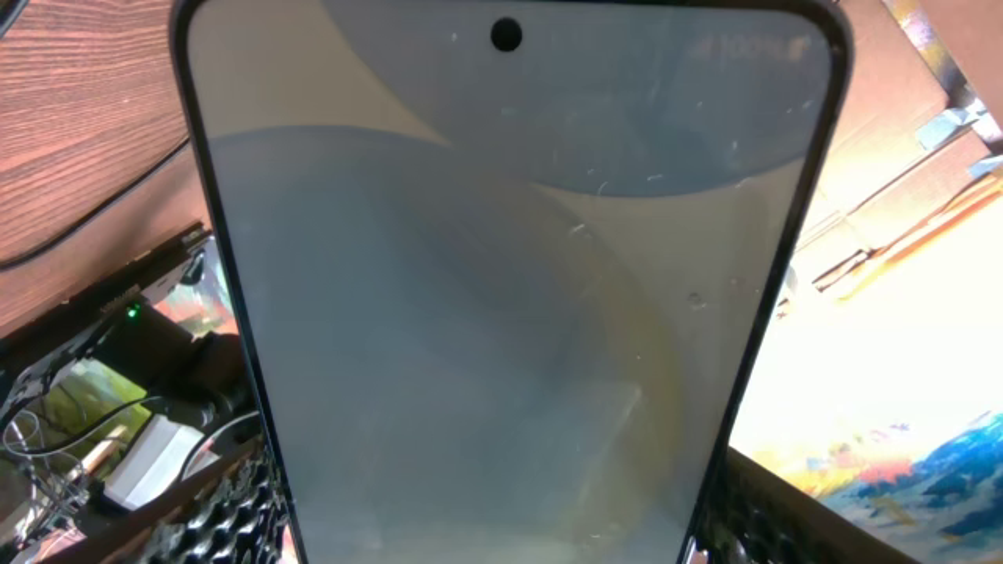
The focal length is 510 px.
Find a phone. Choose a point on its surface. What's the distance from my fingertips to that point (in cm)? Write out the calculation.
Where the fingertips would meet: pixel (497, 463), depth ~ 9.5 cm
Phone: pixel (510, 173), depth ~ 6.2 cm
Forward = object depth - fingertip depth = 6.2 - 9.5 = -3.3 cm
Right of the fingertips ~ 0.2 cm
Down from the fingertips ~ -4.7 cm
Distance = sqrt(forward**2 + right**2 + down**2) = sqrt((-3.3)**2 + 0.2**2 + (-4.7)**2) = 5.7 cm
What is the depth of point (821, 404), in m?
1.129
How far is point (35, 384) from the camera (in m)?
0.389
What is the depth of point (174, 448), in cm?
48.2
